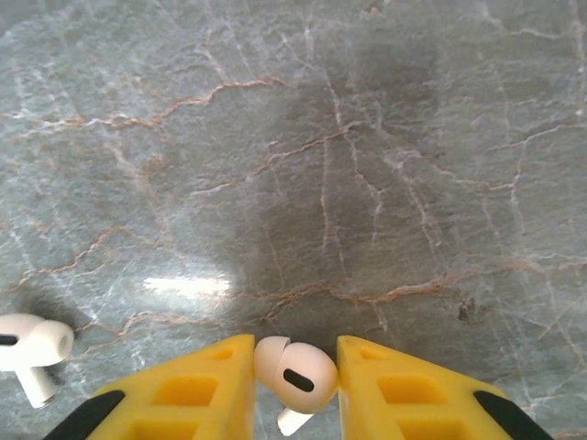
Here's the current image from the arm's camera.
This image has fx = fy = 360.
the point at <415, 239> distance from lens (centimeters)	8.2
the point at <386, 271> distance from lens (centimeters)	8.5
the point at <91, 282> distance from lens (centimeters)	10.0
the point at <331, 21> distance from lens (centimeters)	7.1
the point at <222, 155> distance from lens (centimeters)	8.3
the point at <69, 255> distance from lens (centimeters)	9.9
